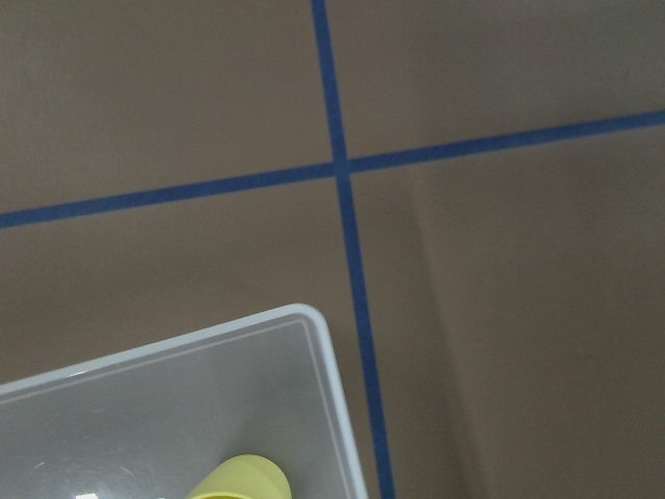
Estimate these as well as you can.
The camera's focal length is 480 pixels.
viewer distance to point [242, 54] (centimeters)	33.8
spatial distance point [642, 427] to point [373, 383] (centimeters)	18.8
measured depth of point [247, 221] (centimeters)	33.4
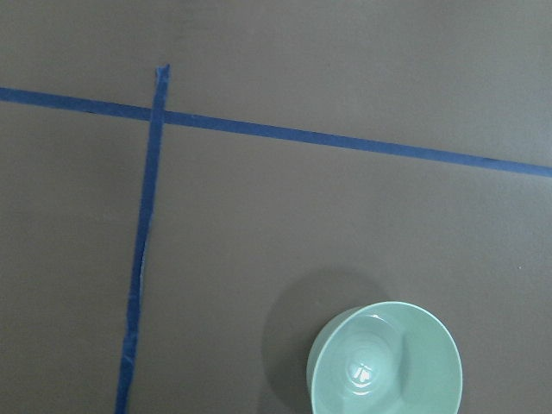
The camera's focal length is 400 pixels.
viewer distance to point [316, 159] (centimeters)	32.2
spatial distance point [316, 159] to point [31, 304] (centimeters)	22.8
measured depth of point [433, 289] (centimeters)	34.1
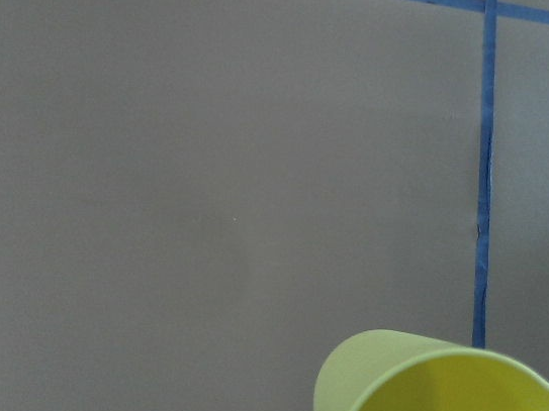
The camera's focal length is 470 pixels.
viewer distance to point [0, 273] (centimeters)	26.2
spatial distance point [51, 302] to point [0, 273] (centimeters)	3.1
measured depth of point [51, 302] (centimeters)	26.7
